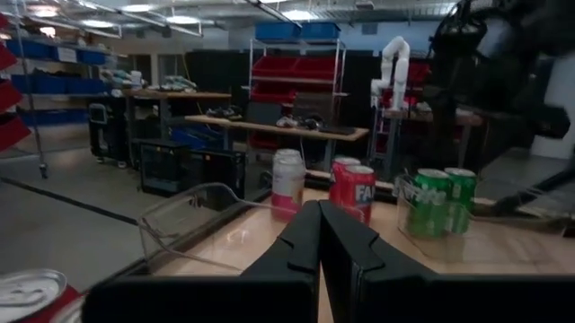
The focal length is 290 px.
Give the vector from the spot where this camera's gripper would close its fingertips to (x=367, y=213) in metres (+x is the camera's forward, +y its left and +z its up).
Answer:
(0.441, -0.136, -0.074)

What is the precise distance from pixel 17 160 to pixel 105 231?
8.080 ft

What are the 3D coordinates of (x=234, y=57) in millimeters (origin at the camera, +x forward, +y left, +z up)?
(4000, 765, 1467)

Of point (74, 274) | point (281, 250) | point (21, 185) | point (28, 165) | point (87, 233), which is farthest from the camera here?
point (28, 165)

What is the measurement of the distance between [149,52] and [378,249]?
19.016ft

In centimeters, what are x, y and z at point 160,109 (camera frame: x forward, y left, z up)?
(354.7, 158.1, 67.6)

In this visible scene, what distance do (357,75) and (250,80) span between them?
4.350 ft

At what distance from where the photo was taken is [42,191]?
9.321ft

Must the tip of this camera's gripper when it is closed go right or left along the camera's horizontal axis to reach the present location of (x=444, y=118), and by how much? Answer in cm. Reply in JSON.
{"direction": "right", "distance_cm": 23.3}

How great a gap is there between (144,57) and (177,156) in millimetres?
2957

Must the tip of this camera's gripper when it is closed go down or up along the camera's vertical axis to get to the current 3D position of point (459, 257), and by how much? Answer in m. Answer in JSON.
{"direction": "down", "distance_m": 0.141}

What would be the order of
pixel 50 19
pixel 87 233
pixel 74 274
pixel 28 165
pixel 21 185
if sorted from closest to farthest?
pixel 74 274 → pixel 87 233 → pixel 21 185 → pixel 28 165 → pixel 50 19

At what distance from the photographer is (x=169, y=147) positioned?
9.325ft

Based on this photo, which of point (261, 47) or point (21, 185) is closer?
point (21, 185)

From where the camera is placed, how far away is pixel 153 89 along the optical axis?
344.5cm

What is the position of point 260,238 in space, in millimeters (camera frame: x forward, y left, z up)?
(521, 51, -133)

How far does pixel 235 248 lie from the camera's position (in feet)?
1.581

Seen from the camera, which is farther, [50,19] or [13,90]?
[50,19]

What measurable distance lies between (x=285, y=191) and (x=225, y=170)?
2158 mm

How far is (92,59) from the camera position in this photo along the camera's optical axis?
436.9 cm

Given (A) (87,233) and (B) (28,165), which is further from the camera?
(B) (28,165)

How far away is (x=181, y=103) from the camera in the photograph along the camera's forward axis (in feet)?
11.910

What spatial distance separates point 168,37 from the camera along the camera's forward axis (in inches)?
193.06

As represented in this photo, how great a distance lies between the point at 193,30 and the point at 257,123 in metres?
3.027

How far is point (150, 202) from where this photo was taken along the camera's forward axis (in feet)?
9.077

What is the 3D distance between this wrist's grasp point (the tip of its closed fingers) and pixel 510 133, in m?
0.385

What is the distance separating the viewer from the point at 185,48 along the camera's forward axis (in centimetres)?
489.4
